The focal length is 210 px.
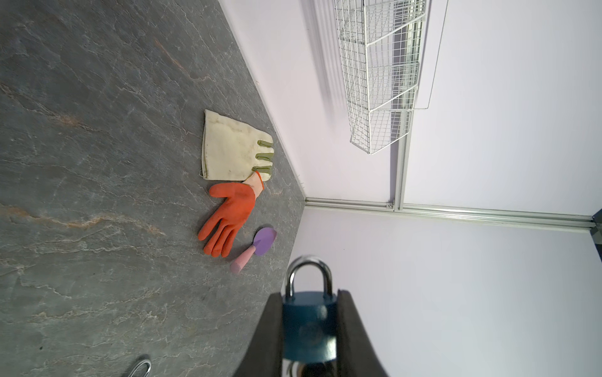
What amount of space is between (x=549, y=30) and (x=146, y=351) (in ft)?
2.763

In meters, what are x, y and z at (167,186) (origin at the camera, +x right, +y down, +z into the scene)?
(-0.229, 0.001, 0.351)

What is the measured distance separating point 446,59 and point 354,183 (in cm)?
47.9

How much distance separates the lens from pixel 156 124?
1.094ft

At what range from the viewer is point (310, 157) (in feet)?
2.593

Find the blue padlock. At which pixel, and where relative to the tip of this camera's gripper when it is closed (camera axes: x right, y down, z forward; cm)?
(309,326), offset (0.2, -0.4, -1.9)

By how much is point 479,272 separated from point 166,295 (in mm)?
869

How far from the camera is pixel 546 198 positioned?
658mm

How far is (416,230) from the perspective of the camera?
80.5 centimetres

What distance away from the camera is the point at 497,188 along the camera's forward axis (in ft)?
2.211

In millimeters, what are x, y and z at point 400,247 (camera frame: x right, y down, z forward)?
(355, 212, 784)

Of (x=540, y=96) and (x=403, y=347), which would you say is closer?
(x=540, y=96)

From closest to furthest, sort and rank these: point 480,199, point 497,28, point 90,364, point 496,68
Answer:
point 90,364 < point 497,28 < point 496,68 < point 480,199

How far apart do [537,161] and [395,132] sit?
1.233ft

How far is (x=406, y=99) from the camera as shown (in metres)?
0.505

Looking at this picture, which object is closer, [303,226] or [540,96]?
[540,96]

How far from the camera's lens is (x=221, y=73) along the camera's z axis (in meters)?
0.456

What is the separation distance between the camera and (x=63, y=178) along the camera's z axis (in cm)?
24.0
